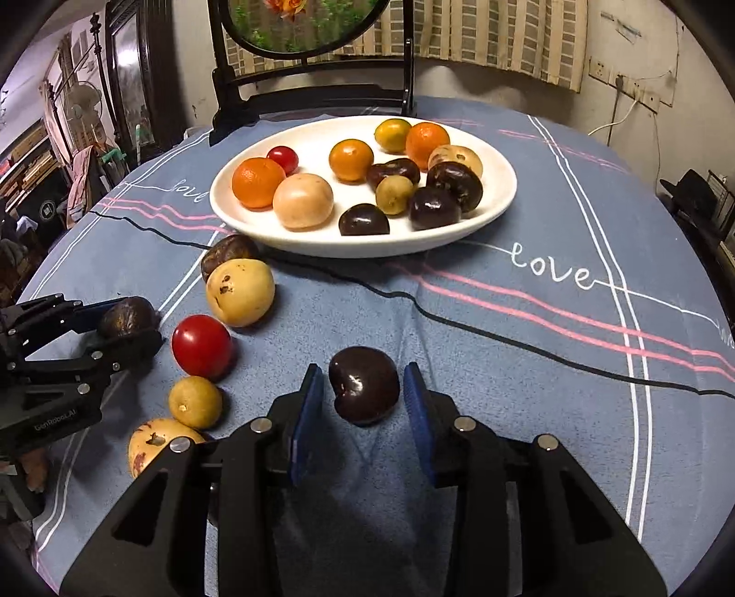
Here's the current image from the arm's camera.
The small glossy dark purple fruit near (364, 385): how wide? Write numbers in words. -> three centimetres
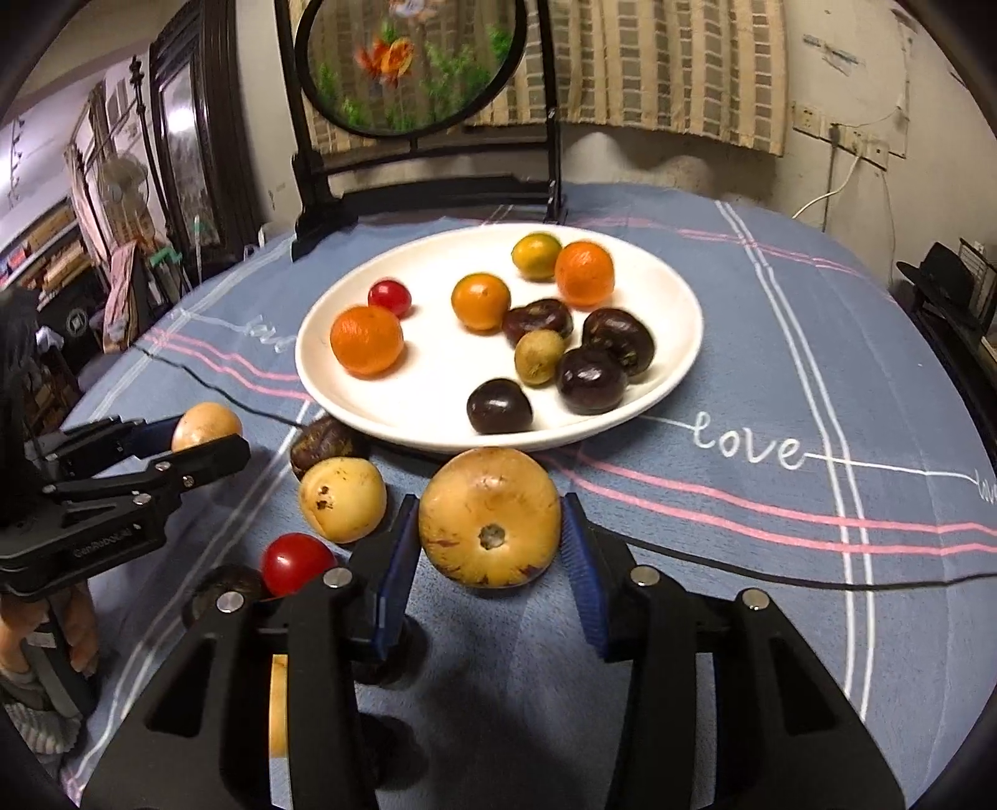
The tan round fruit near (491, 518): how wide? Write numbers in words. -> four centimetres
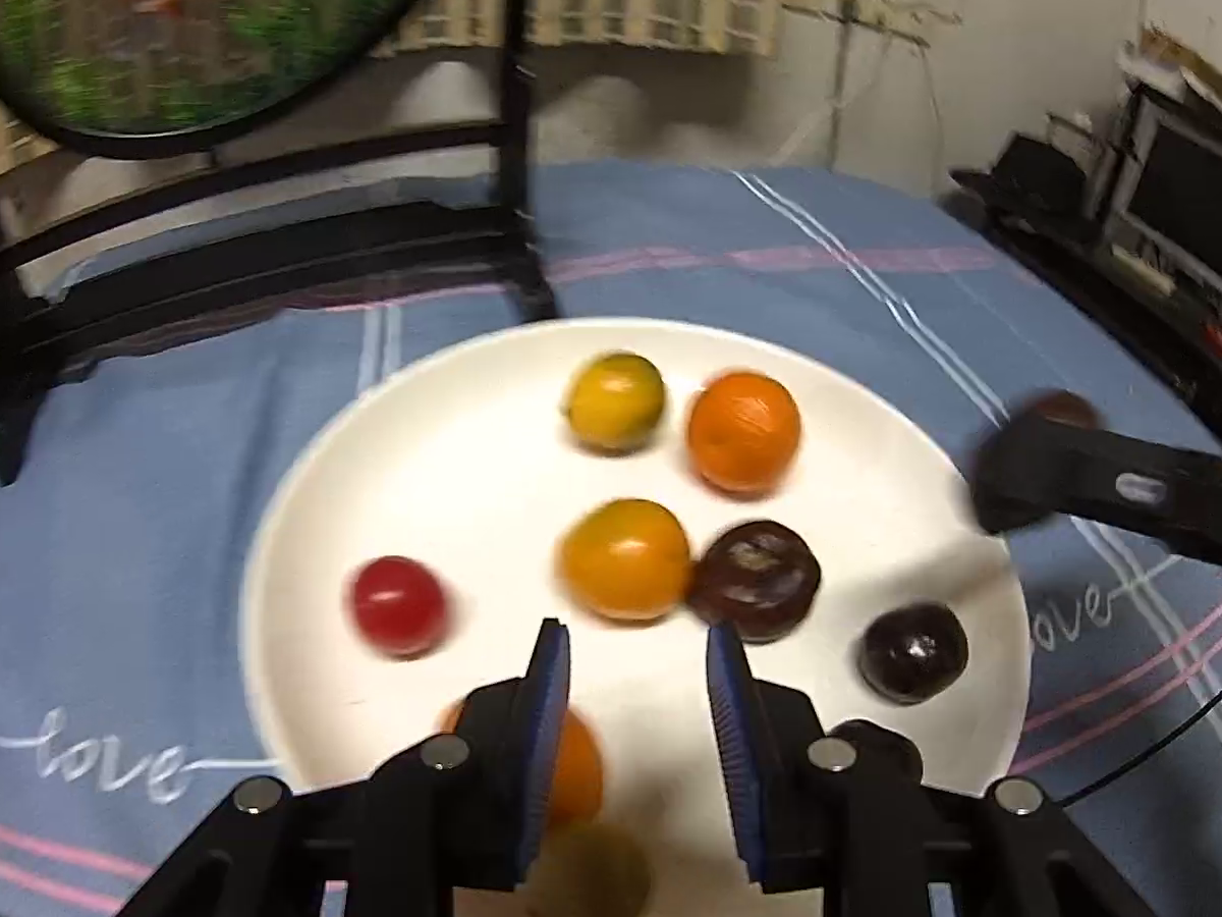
The orange-yellow fruit near (624, 557): how wide? Write numbers in words. -> four centimetres
